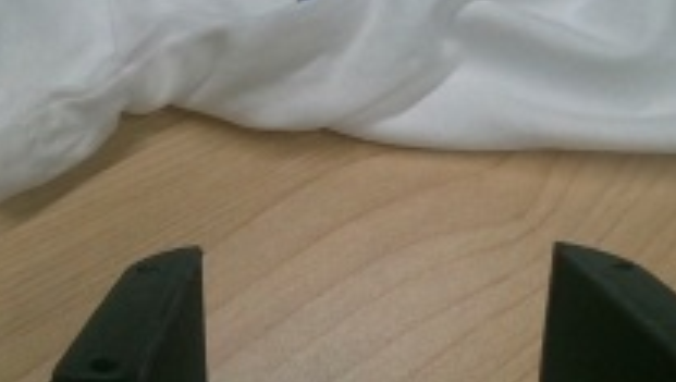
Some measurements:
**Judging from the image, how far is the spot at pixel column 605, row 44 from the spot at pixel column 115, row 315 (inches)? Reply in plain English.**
Estimated: 7.0 inches.

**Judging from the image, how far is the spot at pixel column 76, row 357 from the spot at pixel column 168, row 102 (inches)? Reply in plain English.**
Estimated: 4.5 inches.

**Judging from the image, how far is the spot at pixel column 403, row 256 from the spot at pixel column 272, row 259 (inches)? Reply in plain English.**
Estimated: 1.2 inches.

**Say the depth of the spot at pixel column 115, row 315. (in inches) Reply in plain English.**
Close to 3.1 inches.

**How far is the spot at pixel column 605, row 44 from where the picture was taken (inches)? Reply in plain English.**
Its depth is about 8.4 inches.

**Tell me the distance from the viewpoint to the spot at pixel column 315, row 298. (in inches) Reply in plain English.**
It's about 6.0 inches away.

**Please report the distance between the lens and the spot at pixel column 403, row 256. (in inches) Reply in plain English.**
I'd estimate 6.4 inches.

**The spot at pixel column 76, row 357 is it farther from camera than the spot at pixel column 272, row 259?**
No.

